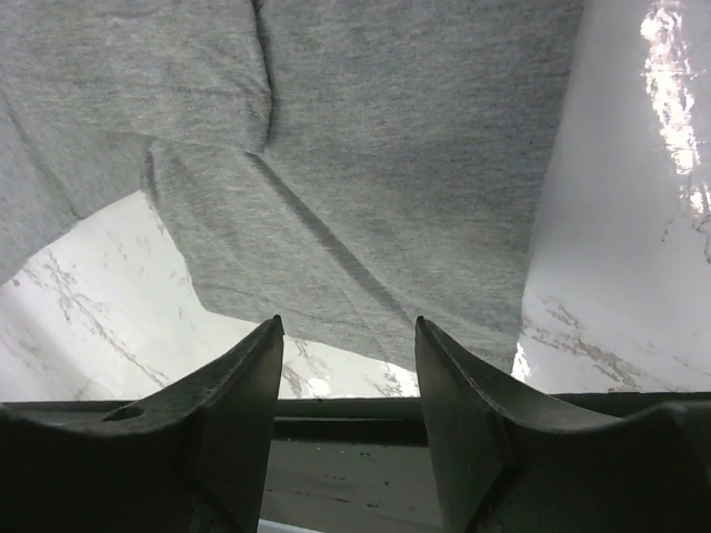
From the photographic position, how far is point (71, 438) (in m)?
0.042

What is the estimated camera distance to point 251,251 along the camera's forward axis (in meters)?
0.218

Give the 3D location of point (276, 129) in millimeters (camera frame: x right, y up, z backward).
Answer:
(-30, 54, -170)

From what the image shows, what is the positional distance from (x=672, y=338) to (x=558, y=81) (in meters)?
0.101

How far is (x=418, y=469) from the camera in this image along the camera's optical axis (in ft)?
0.862

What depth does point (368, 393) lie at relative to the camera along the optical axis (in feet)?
0.809

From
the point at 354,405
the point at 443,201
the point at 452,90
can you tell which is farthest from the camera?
the point at 354,405

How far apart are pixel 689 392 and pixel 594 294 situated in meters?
0.054

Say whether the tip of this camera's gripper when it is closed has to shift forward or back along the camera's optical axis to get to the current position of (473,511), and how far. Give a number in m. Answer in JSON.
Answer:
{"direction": "back", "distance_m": 0.070}

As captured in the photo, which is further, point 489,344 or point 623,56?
point 489,344

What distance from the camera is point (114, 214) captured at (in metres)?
0.253

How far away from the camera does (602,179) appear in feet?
0.444

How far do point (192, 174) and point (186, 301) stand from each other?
0.323 ft

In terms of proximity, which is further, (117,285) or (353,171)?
(117,285)

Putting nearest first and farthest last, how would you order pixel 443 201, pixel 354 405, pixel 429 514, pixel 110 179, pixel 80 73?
pixel 443 201 < pixel 80 73 < pixel 110 179 < pixel 354 405 < pixel 429 514

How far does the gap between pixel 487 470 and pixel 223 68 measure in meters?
0.159

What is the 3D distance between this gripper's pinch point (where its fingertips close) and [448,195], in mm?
60

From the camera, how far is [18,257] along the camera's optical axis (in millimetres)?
328

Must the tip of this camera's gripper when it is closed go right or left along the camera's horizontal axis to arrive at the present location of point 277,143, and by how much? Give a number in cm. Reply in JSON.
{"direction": "left", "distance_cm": 2.9}

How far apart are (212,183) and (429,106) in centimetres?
11.0

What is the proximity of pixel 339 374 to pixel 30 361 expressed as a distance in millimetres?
401

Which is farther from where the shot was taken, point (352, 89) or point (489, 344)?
point (489, 344)

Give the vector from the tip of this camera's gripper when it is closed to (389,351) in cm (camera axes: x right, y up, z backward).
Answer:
(2.0, -2.1, -6.8)

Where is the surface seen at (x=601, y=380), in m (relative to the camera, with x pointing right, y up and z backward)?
(0.102, -0.046, -0.176)

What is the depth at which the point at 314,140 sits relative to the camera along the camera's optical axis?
16.7 centimetres

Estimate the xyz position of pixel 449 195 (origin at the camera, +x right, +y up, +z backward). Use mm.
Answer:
(35, 26, -157)

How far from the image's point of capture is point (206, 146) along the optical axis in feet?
0.631
